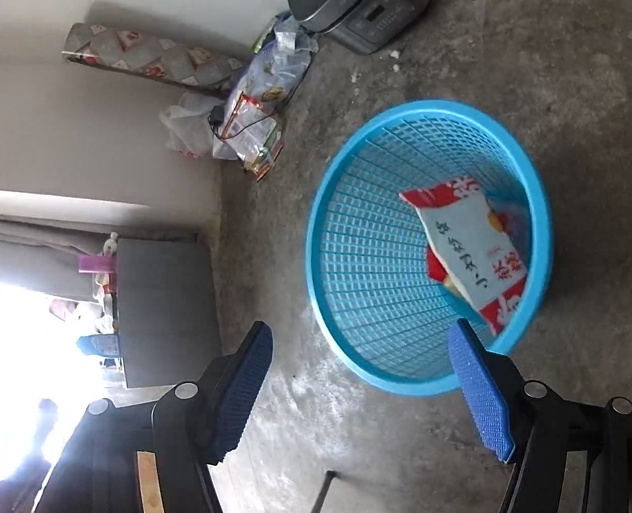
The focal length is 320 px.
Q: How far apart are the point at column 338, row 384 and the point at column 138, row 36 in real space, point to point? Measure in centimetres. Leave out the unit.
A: 127.2
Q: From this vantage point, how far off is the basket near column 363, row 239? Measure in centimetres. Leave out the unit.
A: 36.1
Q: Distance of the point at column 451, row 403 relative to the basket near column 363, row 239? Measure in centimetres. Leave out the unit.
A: 28.8
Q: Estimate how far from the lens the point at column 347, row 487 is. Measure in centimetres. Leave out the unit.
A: 59.4
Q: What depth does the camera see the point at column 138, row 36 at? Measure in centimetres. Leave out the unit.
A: 81.1
